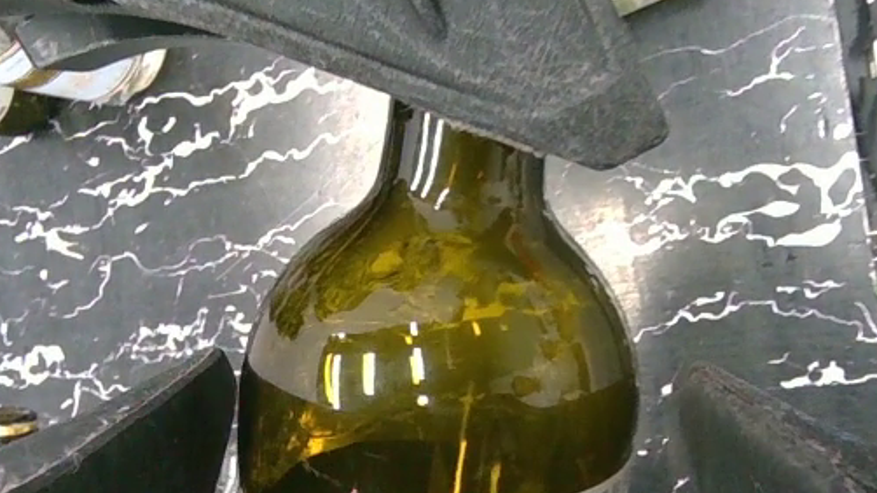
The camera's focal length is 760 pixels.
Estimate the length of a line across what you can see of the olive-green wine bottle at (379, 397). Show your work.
Real span ≈ 6.5 cm
Edge pixels: (240, 395), (636, 401)
Apparent span = √((636 − 240)² + (401 − 395)²) = 396 px
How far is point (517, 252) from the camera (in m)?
0.119
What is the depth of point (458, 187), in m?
0.119
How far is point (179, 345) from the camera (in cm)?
48.1
